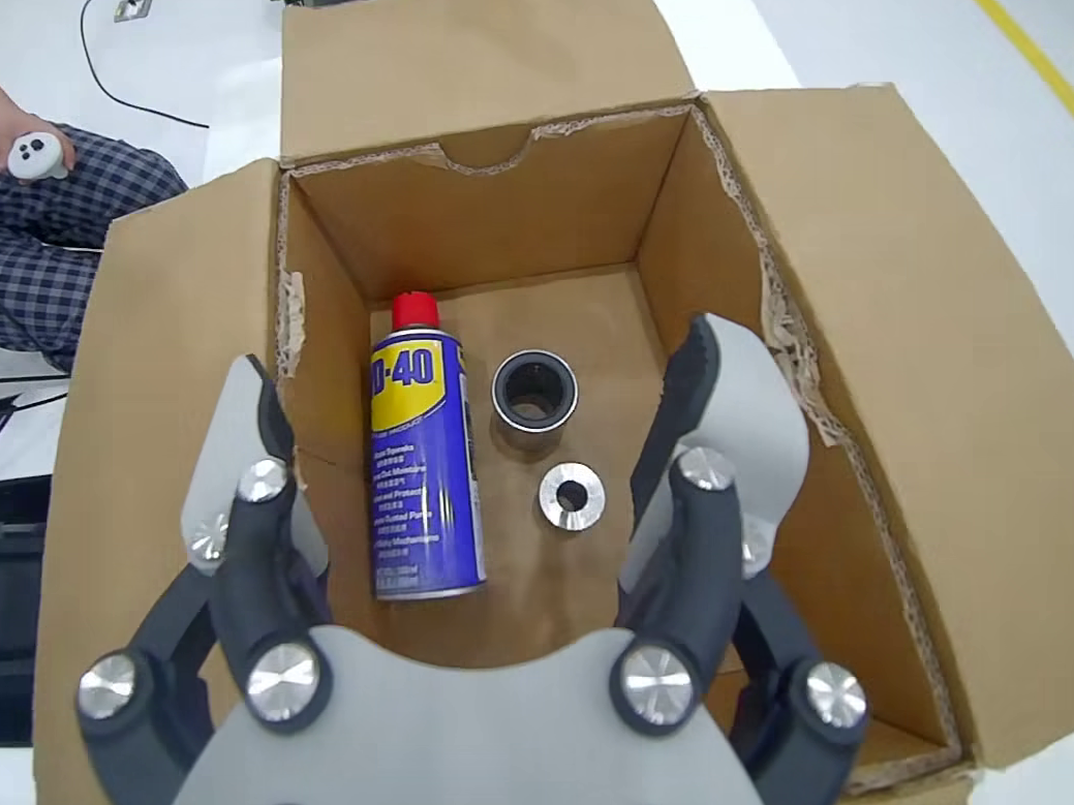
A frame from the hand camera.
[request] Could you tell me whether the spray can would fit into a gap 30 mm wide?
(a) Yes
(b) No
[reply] b
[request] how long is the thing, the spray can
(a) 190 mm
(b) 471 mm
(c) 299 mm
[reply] a
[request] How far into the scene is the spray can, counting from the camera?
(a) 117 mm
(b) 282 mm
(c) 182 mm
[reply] b
